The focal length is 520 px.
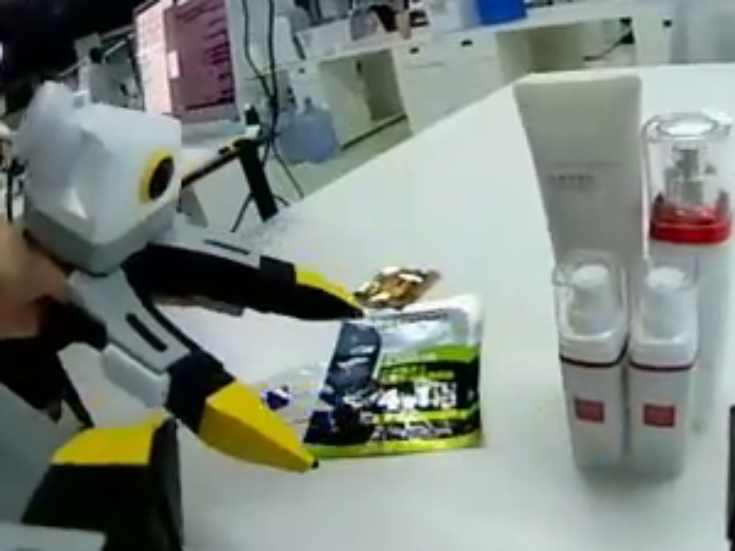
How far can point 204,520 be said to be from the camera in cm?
28.9

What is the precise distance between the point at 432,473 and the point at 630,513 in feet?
0.368

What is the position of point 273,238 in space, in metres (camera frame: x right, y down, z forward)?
(-0.125, -0.046, 0.674)

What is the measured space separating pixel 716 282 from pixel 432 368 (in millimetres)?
207

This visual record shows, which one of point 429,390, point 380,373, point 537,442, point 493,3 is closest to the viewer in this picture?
point 537,442

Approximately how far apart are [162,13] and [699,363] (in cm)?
84.2

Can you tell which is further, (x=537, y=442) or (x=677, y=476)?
(x=537, y=442)

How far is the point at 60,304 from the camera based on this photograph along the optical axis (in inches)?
9.33

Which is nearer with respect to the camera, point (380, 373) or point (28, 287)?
point (28, 287)

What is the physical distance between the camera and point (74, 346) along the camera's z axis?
55.3 centimetres

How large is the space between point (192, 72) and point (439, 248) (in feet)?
1.530

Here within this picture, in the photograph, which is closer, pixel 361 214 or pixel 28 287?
pixel 28 287

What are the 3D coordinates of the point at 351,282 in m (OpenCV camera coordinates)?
(-0.016, 0.007, 0.503)

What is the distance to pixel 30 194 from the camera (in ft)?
0.650

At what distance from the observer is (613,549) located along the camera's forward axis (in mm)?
197

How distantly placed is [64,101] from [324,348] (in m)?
0.284

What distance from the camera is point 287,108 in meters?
3.756

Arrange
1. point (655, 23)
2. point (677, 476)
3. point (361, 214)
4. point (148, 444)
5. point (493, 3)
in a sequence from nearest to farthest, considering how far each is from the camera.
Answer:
point (148, 444) → point (677, 476) → point (361, 214) → point (655, 23) → point (493, 3)

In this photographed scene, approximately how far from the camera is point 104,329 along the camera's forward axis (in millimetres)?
204

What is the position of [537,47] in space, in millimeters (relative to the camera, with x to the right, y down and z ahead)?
(1006, -1362, 2748)

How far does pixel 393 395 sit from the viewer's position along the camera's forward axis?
34.2 cm

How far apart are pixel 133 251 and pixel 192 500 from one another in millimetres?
174

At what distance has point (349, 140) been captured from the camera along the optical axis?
3.935 metres
